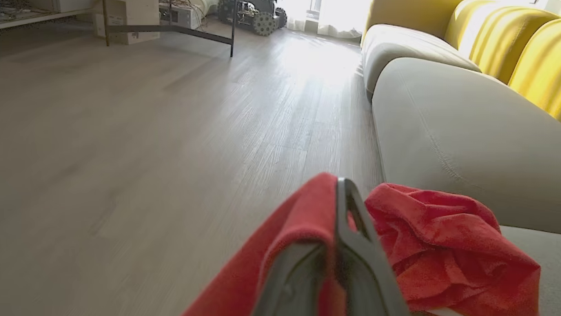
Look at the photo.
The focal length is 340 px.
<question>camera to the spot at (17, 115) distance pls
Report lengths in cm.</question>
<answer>135.6 cm</answer>
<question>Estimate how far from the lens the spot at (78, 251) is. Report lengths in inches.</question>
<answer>33.0 in</answer>
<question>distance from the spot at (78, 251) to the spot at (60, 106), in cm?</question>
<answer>85.2 cm</answer>
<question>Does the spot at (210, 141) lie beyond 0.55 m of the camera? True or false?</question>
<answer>True</answer>
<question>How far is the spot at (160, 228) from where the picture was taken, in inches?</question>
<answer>36.5 in</answer>
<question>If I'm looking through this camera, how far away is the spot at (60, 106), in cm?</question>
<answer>146.0 cm</answer>
